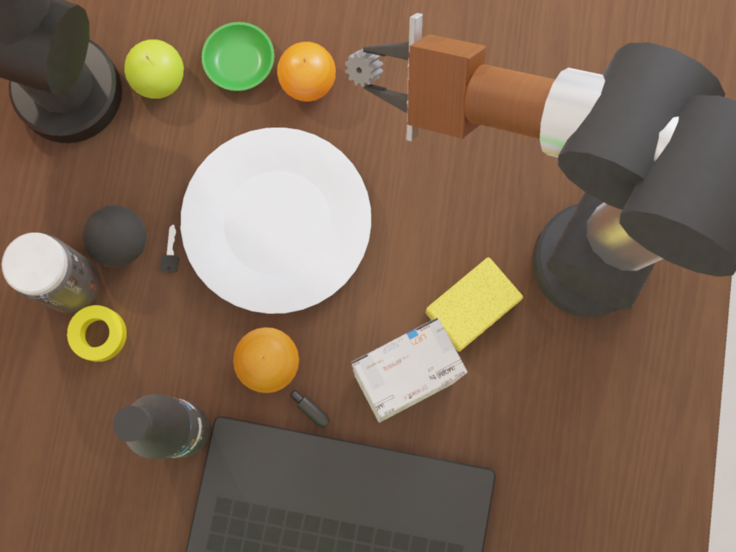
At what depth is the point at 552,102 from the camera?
78.0 cm

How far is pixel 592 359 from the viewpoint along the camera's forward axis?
1071 mm

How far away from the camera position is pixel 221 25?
1138mm

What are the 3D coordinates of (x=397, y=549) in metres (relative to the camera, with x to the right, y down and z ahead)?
(0.031, 0.285, 1.025)

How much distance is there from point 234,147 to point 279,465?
1.152 ft

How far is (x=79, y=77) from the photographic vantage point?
1.047 m

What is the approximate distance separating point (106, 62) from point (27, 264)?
267 millimetres

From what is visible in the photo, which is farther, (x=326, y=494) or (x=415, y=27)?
(x=326, y=494)

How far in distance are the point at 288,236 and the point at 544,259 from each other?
28.1cm

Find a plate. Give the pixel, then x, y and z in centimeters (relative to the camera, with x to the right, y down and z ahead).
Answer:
[275, 220], at (-10.3, -6.2, 109.4)

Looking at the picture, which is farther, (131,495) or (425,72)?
(131,495)

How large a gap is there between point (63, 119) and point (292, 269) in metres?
0.301

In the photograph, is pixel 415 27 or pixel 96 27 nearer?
pixel 415 27

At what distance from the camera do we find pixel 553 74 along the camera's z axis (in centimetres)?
112.7

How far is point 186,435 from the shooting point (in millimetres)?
931

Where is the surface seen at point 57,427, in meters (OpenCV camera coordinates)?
(-0.334, 0.163, 1.060)

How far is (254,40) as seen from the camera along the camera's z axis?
44.39 inches

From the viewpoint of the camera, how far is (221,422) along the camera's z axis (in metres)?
1.048
